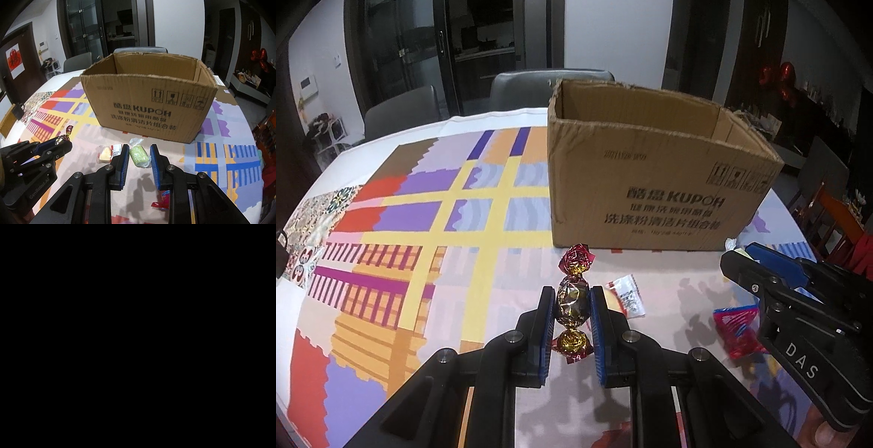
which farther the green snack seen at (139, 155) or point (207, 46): Point (207, 46).
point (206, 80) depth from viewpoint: 157 millimeters.
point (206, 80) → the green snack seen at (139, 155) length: 170 millimeters.
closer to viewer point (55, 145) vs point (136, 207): Point (55, 145).
